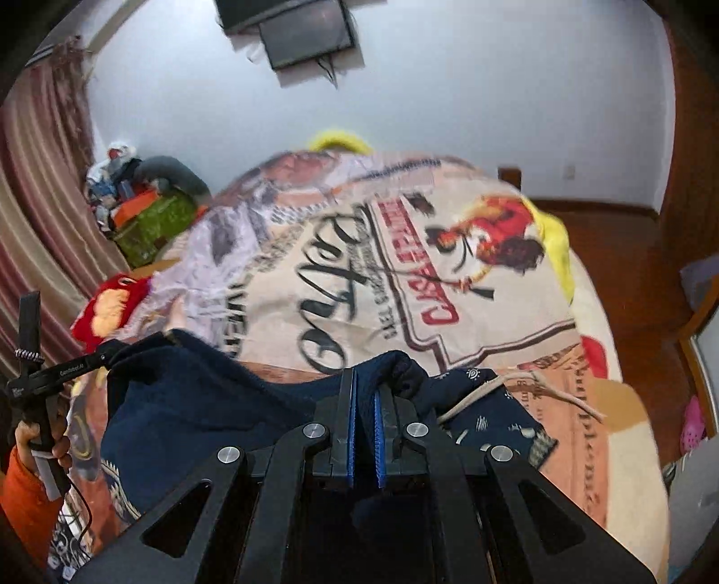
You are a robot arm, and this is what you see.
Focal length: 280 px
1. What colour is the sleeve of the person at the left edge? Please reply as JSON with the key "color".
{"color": "orange"}
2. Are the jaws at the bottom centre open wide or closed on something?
Closed on dark fabric
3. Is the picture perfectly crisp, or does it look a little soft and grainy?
A little soft and grainy
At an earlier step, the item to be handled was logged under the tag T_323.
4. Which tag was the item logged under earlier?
T_323
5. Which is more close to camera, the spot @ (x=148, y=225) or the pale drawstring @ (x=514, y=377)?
the pale drawstring
